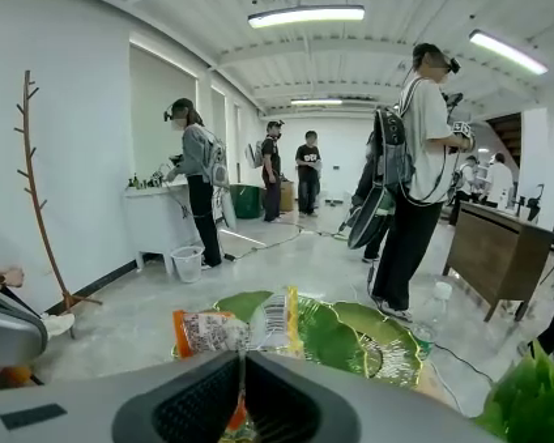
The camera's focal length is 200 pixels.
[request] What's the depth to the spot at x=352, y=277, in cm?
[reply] 168.8 centimeters
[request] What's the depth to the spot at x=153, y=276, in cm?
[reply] 156.8 centimeters
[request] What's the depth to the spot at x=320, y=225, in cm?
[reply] 332.0 centimeters
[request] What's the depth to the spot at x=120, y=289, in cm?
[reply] 130.4 centimeters
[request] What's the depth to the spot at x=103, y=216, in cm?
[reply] 136.0 centimeters
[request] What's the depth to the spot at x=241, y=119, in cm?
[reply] 447.6 centimeters
